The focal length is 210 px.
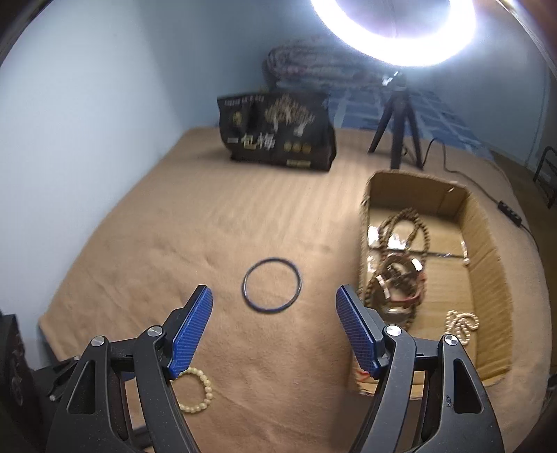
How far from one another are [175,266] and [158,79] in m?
0.568

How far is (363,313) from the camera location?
8.6 cm

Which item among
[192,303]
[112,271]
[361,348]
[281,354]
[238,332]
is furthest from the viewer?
[112,271]

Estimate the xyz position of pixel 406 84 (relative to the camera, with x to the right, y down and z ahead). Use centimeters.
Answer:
(21.6, -24.1, 23.7)

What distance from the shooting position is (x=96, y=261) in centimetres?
33.0

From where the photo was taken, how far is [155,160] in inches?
21.53

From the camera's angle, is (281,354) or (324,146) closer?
(281,354)

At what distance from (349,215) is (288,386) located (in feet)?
0.784

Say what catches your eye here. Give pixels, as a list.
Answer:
- dark ring (272,286)

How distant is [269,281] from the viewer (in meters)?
0.254

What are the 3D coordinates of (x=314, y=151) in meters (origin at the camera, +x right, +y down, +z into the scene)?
(0.072, -0.142, 0.358)

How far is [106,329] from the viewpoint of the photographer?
0.232m

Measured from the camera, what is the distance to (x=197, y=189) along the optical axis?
411mm

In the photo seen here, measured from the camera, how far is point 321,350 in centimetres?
18.9

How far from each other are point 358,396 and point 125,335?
30.5 centimetres

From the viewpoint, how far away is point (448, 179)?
12.69 inches

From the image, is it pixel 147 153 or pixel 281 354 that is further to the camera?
pixel 147 153

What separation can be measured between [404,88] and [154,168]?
630 millimetres
